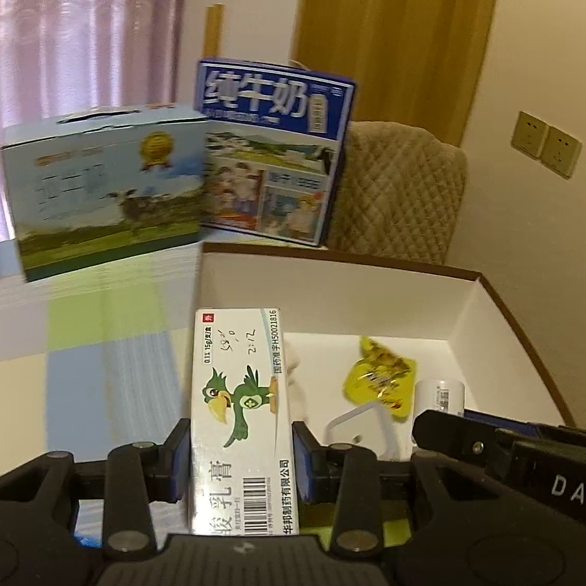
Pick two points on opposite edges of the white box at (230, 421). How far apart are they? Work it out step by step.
Real size ≈ 3.6 cm
Edges: (191, 421), (289, 421)
Apparent size = 289 - 191 = 98 px
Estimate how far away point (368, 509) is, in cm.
7.0
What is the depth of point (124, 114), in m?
0.458
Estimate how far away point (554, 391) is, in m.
0.292
